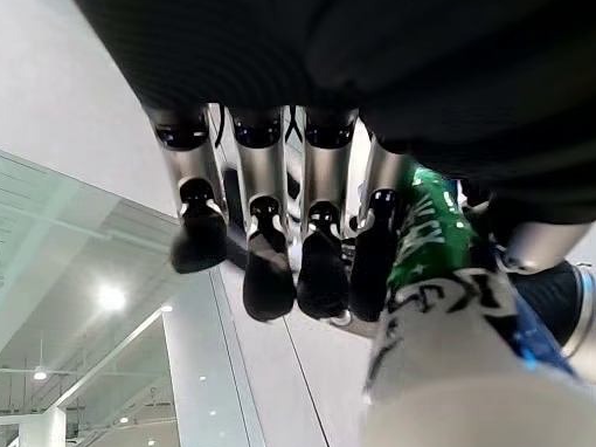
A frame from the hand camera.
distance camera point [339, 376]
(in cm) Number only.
105.2
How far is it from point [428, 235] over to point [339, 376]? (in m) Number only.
1.068
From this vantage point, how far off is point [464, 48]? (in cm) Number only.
5.2
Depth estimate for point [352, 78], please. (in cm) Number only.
6.4
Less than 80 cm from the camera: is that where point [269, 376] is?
nope
